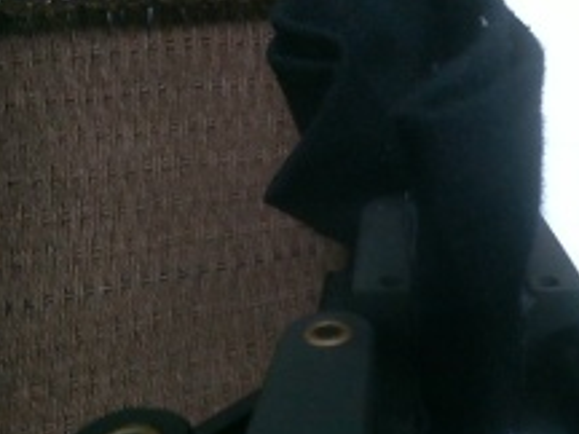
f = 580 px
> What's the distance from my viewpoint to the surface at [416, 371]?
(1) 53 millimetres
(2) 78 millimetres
(2)
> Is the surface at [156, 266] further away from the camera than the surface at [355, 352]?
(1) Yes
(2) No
(1)
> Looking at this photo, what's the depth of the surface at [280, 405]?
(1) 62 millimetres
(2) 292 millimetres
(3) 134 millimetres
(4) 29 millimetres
(1)
